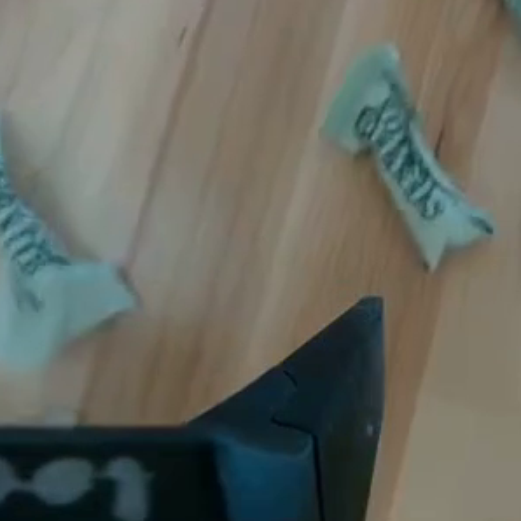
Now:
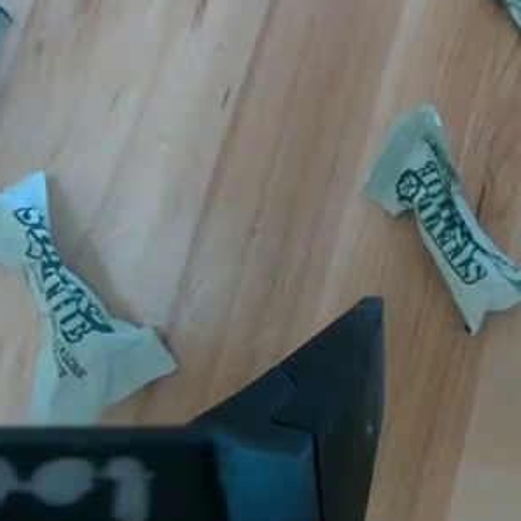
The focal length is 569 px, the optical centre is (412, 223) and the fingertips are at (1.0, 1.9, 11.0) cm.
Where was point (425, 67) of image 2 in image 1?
[384, 5]
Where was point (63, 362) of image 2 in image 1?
[20, 294]
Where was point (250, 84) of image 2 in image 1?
[207, 21]
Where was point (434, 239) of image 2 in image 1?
[392, 175]
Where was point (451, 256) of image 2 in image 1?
[410, 192]
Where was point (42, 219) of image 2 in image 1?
out of view
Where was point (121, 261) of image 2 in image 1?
[78, 198]
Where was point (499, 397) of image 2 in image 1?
[457, 332]
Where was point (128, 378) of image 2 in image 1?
[87, 311]
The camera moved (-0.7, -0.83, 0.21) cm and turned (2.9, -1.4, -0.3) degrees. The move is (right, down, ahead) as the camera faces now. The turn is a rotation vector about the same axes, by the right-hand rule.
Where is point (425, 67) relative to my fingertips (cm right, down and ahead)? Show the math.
In image 1: (384, 5)
Lens distortion: small
Corrected for the turn = (384, 5) rotated by (-2.9, 1.4, 0.3) degrees = (399, 37)
Disparity in y = 37 - 67 = -30 px
Pixels from centre = 37 - 223 = -186 px
Depth = (focal length · move down - pixels from centre · move ahead) / disparity = (569 · (-0.83) - (-186) · 0.21) / (-30) = (-472.27 - (-39.06)) / (-30) = -433.21 / (-30) = 14.4 cm
Right of the camera = (x - centre x) · depth / focal length = (425 - 412) · 14.4 / 569 = 0.3 cm
Down from the camera = (y - centre y) · depth / focal length = (67 - 223) · 14.4 / 569 = -3.9 cm
Offset = (right, down, depth) - fingertips = (0.3, -3.9, 14.4) - (1.0, 1.9, 11.0) = (-0.7, -5.8, 3.4) cm
Between the fingers? no
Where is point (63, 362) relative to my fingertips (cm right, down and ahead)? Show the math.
In image 1: (20, 294)
Lens distortion: small
Corrected for the turn = (20, 294) rotated by (-2.9, 1.4, 0.3) degrees = (37, 320)
Disparity in y = 320 - 362 = -42 px
Pixels from centre = 320 - 223 = 97 px
Depth = (focal length · move down - pixels from centre · move ahead) / disparity = (569 · (-0.83) - 97 · 0.21) / (-42) = (-472.27 - 20.37) / (-42) = -492.64 / (-42) = 11.7 cm
Right of the camera = (x - centre x) · depth / focal length = (63 - 412) · 11.7 / 569 = -7.2 cm
Down from the camera = (y - centre y) · depth / focal length = (362 - 223) · 11.7 / 569 = 2.9 cm
Offset = (right, down, depth) - fingertips = (-7.2, 2.9, 11.7) - (1.0, 1.9, 11.0) = (-8.2, 1.0, 0.7) cm
Between the fingers? no
